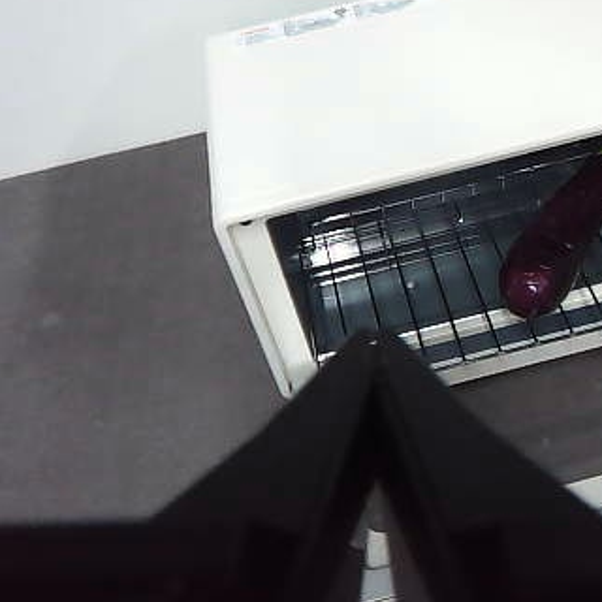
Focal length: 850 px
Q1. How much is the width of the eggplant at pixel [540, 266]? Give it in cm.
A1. 3.8 cm.

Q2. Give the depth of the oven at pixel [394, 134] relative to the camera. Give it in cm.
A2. 50.7 cm.

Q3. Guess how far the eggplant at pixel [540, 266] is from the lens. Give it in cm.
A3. 52.8 cm.

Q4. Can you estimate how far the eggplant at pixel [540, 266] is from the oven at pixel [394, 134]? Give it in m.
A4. 0.123 m.

